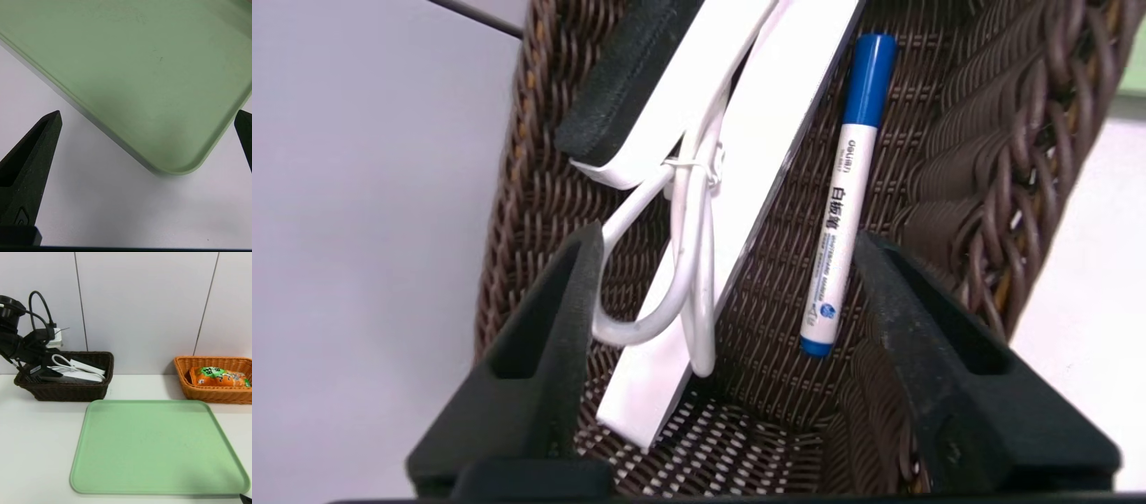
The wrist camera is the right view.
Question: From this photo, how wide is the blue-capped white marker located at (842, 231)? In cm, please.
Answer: 1.6 cm

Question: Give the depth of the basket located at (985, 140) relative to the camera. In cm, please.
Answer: 13.0 cm

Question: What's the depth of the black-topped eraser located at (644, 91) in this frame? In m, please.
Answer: 0.172 m

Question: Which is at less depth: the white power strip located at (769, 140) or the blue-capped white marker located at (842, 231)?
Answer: The white power strip

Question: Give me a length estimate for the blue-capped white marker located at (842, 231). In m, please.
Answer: 0.154 m

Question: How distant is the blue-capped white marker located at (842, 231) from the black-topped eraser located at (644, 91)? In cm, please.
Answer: 11.3 cm

